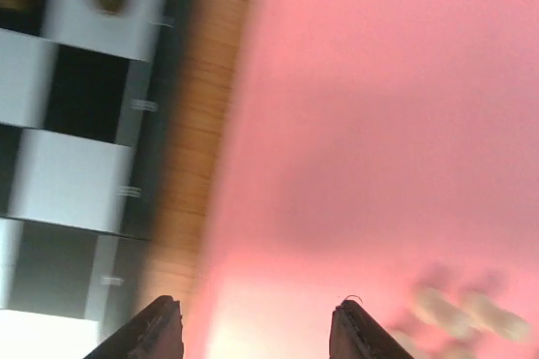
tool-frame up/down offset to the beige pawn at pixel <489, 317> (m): down: 0.050
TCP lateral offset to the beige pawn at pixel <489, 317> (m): right: 0.100
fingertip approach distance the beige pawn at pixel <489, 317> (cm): 5.3
